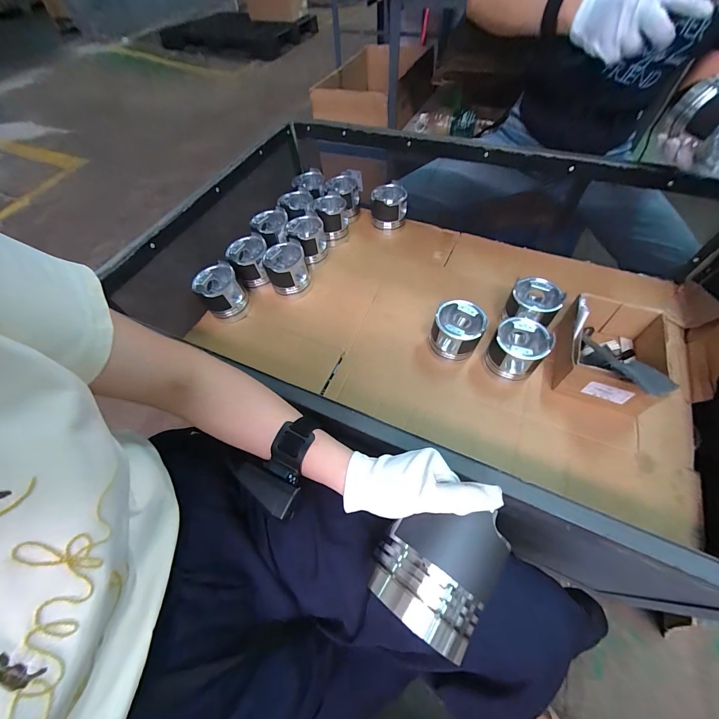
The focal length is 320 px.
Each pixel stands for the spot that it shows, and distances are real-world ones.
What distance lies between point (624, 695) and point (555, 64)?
1.402 metres

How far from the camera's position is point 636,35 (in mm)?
459

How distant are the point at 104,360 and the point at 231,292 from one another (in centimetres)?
51.9

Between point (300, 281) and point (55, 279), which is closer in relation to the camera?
point (55, 279)

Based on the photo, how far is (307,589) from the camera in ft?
1.123

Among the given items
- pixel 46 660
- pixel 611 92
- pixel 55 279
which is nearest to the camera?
pixel 46 660

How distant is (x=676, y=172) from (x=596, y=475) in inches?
23.31

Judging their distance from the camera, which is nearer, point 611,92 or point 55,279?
point 55,279

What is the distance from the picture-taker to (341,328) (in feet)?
2.444

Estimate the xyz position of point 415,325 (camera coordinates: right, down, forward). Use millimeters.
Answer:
(129, -79, 735)

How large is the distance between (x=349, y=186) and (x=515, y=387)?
0.691 metres

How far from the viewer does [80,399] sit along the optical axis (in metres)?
0.203

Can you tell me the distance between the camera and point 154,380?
0.315 meters

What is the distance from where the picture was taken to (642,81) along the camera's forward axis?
636 mm

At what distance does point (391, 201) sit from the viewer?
86.7 centimetres

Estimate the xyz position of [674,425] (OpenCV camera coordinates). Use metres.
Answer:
(0.572, 0.119, 0.579)

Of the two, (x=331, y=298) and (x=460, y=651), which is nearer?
(x=460, y=651)

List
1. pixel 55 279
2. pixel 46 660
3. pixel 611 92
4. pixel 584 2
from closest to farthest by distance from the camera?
pixel 46 660, pixel 55 279, pixel 584 2, pixel 611 92

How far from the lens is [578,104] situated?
2.518 ft

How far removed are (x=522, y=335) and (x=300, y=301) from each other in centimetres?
50.8

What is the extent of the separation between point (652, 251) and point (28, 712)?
1.144m

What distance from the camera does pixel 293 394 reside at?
410 mm

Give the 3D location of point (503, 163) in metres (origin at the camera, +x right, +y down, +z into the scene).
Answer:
(0.342, -0.465, 0.753)
